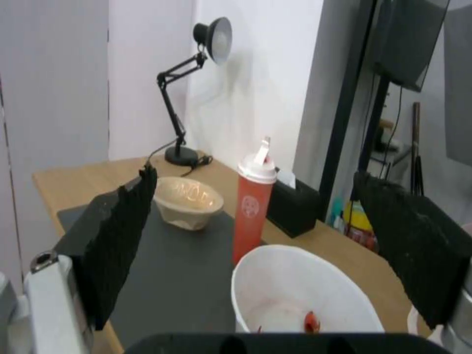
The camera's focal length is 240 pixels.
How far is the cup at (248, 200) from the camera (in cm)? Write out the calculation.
True size ≈ 6.8 cm
Edges: (237, 200), (268, 202)
Apparent size = sqrt((268 - 237)^2 + (202 - 200)^2) = 31 px
Depth = focal length * true size / apparent size = 240 * 6.8 / 31 = 52.6 cm
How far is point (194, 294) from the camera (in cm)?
46.8
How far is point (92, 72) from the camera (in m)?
1.158
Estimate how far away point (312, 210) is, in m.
0.742
